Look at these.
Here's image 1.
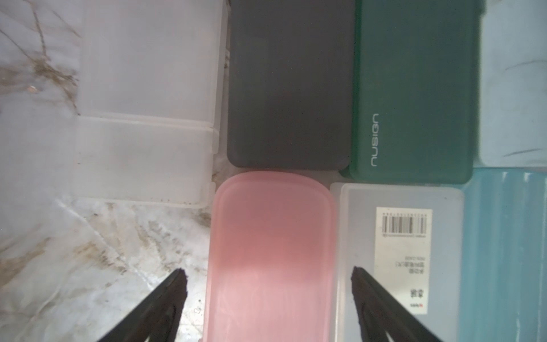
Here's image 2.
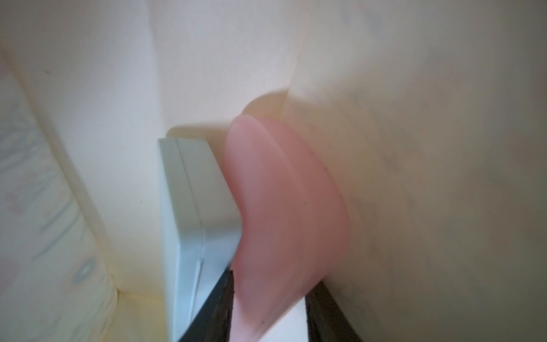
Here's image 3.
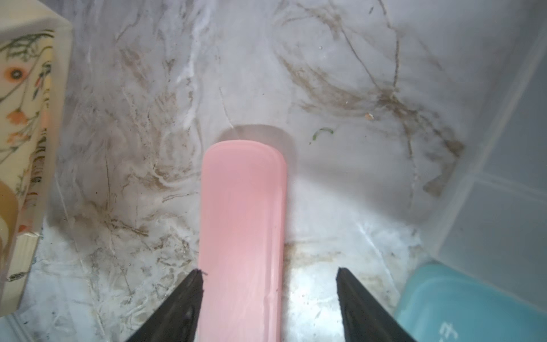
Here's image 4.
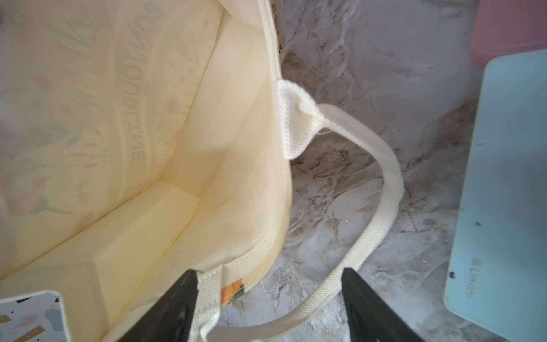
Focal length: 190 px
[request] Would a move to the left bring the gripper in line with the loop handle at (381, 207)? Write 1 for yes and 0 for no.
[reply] 0
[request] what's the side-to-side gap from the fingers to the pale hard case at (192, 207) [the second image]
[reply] 3.3 cm to the left.
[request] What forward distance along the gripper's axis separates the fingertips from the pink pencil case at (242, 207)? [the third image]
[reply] ~6.2 cm.
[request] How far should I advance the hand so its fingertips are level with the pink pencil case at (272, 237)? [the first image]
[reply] ~2.2 cm.
